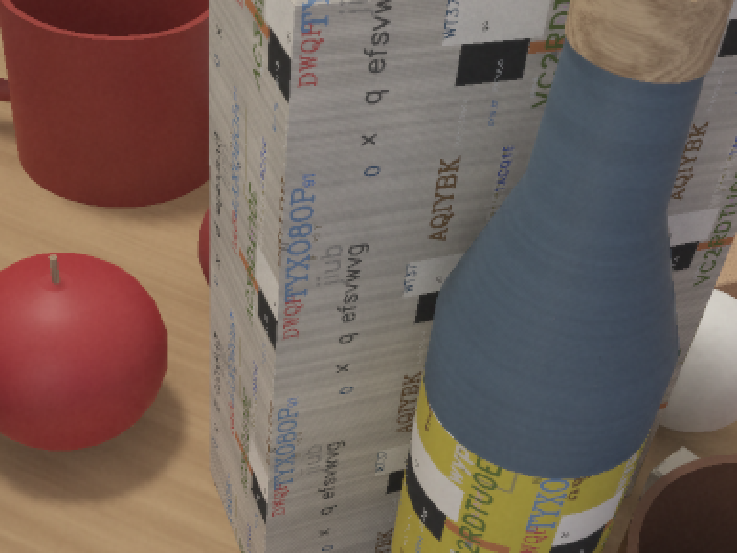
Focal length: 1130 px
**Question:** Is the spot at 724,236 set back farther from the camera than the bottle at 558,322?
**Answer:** Yes

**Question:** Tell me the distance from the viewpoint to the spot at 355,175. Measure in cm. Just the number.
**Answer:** 25.8

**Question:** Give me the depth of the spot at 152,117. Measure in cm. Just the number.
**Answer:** 48.2

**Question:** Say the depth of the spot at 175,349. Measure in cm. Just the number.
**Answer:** 44.5

